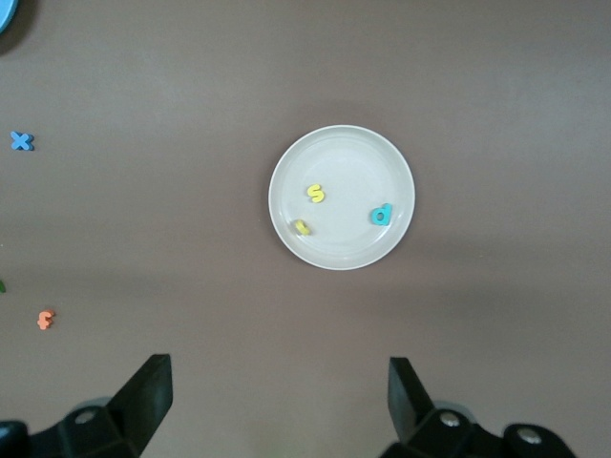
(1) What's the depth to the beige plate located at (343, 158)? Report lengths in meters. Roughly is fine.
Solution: 0.51 meters.
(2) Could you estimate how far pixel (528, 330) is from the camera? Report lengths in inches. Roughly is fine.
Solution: 22 inches.
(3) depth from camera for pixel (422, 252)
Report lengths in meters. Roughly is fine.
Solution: 0.54 meters.
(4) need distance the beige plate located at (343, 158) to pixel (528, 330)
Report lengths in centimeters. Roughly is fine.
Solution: 39 centimeters.
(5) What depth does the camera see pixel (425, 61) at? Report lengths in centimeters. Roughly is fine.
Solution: 49 centimeters.
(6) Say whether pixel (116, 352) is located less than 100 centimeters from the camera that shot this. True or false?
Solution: True.
